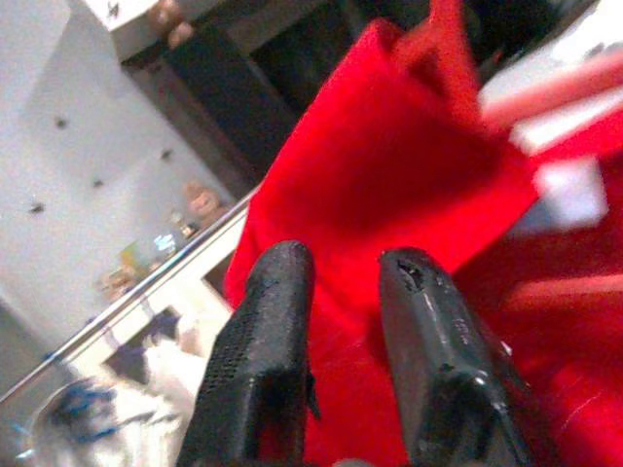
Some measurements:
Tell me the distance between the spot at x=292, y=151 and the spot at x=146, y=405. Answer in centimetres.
60.8
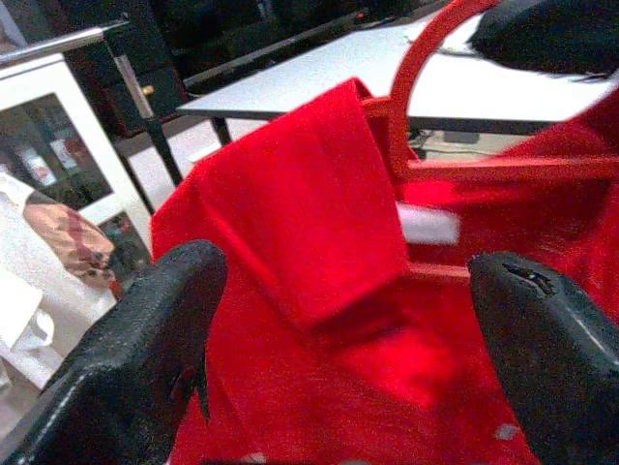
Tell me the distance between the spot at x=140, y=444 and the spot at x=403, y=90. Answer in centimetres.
11.8
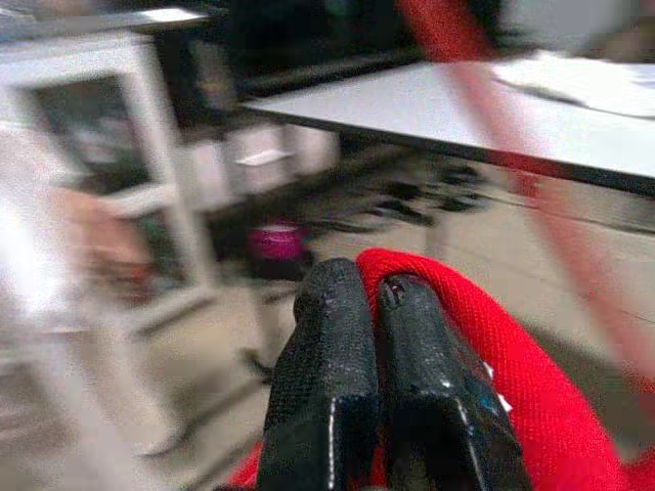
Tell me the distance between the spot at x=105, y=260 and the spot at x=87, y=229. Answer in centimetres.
4.6
